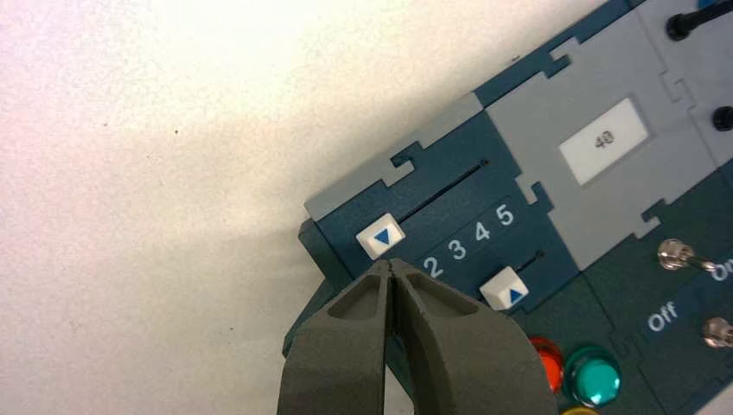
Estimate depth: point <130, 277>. I'd estimate 24.6 cm.
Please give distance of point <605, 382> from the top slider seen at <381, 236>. roughly 13.9 cm
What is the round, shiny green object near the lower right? A green push button
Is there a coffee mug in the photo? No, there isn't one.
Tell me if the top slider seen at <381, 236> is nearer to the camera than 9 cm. Nope
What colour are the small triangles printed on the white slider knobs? The triangles are blue.
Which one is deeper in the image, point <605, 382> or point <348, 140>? Point <348, 140>, it's more distant.
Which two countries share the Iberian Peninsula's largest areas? Spain and Portugal cover most of the Iberian Peninsula.
